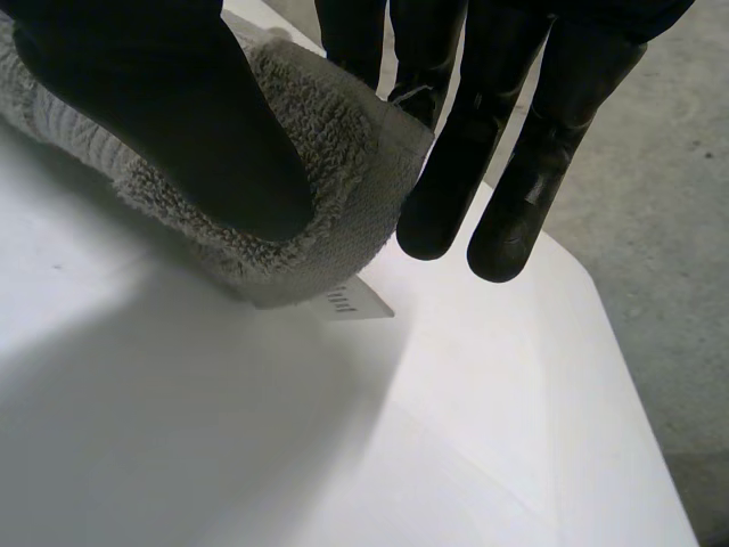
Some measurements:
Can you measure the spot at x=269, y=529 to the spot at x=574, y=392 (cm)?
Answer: It's about 26.2 cm.
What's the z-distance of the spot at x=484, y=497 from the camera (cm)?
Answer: Roughly 18.7 cm.
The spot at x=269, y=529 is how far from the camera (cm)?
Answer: About 12.6 cm from the camera.
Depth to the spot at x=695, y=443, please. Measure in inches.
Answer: It's about 29.7 in away.
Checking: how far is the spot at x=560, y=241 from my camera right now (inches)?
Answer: Somewhere near 26.9 in.
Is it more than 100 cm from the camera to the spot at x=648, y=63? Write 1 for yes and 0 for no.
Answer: 0
